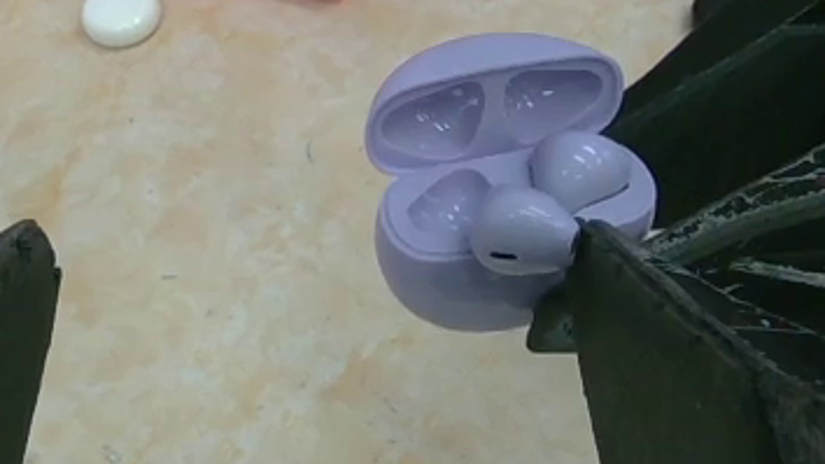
<question>If arms enter from the left and right edges of the photo and the nearer arm always does the grasp, should the left arm take the tiny white earbud at (581, 171)?</question>
<answer>No</answer>
<question>If the items were listed from top to bottom as they appear in the image, would the lid come after the tiny white earbud at (581, 171)?</question>
<answer>No</answer>
